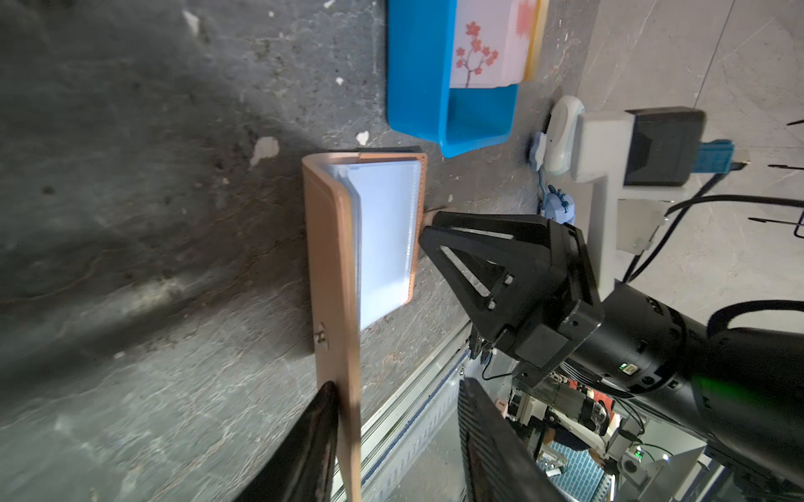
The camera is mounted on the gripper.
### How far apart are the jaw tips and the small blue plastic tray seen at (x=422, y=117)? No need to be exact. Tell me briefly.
That's about 11 centimetres.

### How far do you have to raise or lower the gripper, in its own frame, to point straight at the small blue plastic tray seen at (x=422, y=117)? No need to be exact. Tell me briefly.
Shift 8 centimetres up.

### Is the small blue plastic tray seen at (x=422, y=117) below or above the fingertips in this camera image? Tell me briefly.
In the camera image, the small blue plastic tray seen at (x=422, y=117) is above the fingertips.

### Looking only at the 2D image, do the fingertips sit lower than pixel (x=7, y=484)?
No.

